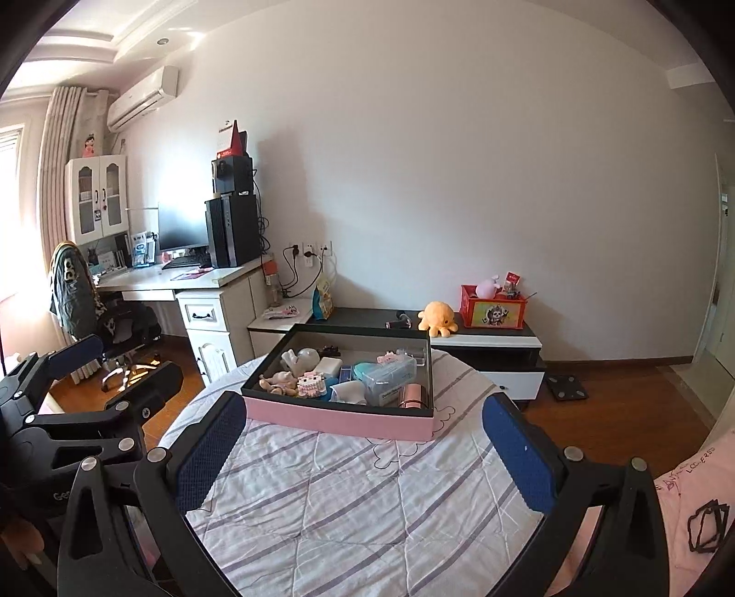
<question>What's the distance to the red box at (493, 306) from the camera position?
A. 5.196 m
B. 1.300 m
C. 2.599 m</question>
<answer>B. 1.300 m</answer>
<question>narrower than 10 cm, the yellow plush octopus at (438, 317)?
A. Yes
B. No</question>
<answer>B. No</answer>
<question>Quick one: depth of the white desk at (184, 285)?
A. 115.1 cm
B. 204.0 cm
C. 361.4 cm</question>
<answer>A. 115.1 cm</answer>
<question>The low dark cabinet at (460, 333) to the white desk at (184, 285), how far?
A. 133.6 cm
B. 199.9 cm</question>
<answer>A. 133.6 cm</answer>
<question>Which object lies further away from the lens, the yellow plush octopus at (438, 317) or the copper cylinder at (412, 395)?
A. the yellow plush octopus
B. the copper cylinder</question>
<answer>A. the yellow plush octopus</answer>
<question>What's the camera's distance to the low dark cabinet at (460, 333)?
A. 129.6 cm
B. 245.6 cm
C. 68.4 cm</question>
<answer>A. 129.6 cm</answer>
